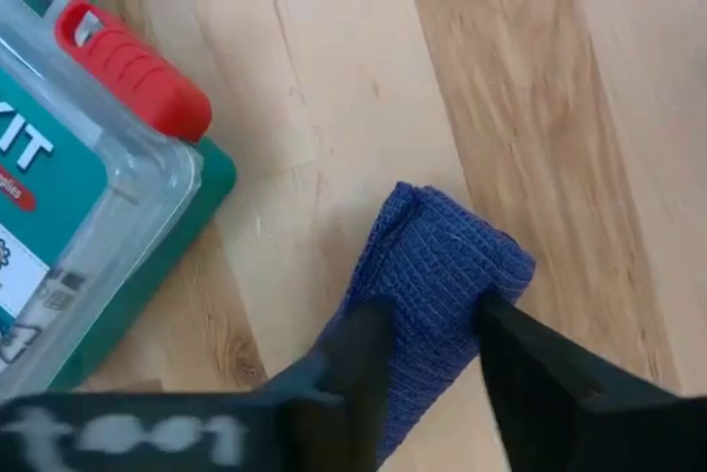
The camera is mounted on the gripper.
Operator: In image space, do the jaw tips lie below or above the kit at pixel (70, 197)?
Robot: Below.
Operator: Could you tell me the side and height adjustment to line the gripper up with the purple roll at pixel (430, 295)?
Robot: 2 mm to the left, 3 mm up.
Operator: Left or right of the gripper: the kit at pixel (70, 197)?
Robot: Left.
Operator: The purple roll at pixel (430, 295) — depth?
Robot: 112 mm.
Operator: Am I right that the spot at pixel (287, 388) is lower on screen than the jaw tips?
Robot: Yes.
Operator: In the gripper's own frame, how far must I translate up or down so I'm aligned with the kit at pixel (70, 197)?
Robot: 29 mm up.
